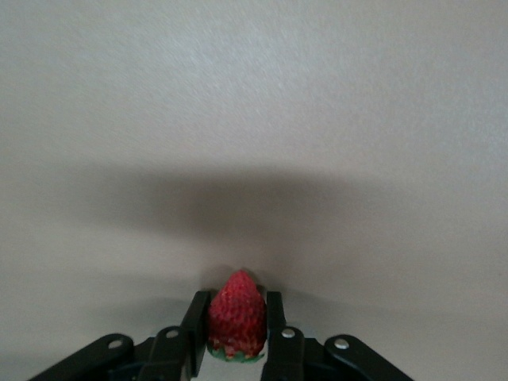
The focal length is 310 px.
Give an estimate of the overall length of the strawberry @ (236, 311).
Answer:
Approx. 4 centimetres.
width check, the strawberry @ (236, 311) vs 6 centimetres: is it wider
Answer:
No.
